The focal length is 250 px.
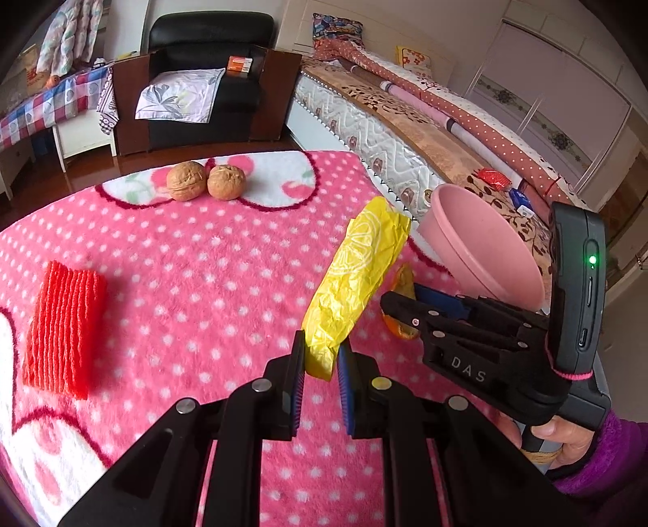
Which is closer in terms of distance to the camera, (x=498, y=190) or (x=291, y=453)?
(x=291, y=453)

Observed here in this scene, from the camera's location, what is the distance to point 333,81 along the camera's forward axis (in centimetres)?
79.9

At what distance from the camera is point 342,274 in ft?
0.37

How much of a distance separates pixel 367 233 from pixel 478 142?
0.81 meters

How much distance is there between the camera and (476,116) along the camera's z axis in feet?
1.89

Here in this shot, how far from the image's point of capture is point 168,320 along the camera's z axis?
0.14m

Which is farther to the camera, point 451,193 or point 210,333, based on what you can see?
point 451,193

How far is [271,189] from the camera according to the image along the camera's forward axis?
0.782 ft

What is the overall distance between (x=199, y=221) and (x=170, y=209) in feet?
0.11

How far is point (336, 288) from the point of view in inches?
4.37

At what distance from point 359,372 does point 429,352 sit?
0.168 feet

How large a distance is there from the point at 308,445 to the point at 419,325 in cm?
10.2

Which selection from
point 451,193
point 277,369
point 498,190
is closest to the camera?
point 277,369

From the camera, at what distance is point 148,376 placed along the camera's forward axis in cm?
11.5

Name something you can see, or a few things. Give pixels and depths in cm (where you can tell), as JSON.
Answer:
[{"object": "pink basin", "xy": [482, 251], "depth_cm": 38.7}, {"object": "black armchair", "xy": [203, 81], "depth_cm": 79.1}, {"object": "pink dotted blanket", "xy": [195, 284], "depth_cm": 16.0}, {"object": "red foam net", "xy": [65, 328]}, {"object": "bed", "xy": [405, 134], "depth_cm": 58.7}, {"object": "crumpled yellow wrapper", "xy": [357, 276], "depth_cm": 10.9}]

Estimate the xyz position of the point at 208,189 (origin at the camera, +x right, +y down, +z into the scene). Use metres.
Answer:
(-0.101, -0.077, 0.196)

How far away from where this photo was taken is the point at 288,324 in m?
0.17

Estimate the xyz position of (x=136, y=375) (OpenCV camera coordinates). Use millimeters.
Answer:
(-113, 61, 112)
